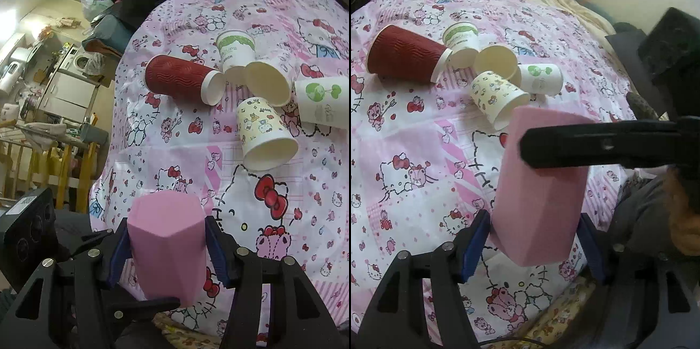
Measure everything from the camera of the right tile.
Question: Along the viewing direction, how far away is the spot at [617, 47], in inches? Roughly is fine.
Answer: 20

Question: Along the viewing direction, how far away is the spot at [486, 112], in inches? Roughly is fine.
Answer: 8

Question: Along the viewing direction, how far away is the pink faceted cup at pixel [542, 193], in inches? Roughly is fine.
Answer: 4

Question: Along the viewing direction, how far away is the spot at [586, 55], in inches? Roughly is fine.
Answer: 19

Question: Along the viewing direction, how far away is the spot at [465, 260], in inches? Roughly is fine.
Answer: 3

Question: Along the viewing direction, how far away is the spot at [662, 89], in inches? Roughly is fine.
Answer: 4

